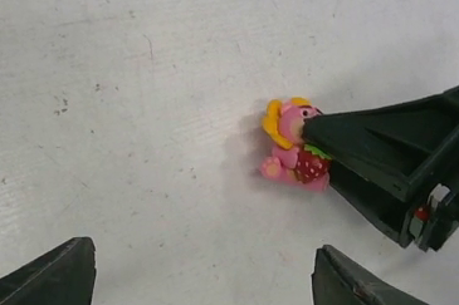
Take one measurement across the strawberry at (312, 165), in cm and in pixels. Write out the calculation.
Physical size ≈ 2.1 cm
Opposite edges: (297, 161), (327, 170)
Apparent size = √((327 - 297)² + (170 - 161)²) = 31 px
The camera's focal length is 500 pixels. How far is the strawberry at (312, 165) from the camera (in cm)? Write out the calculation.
Depth = focal length · physical size / apparent size = 500 · 2.1 / 31 = 33.9 cm
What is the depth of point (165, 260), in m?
0.308
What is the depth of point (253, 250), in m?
0.337
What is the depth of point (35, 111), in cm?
28.5
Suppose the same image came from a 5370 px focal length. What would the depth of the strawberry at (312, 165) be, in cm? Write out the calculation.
Depth = focal length · physical size / apparent size = 5370 · 2.1 / 31 = 363.8 cm
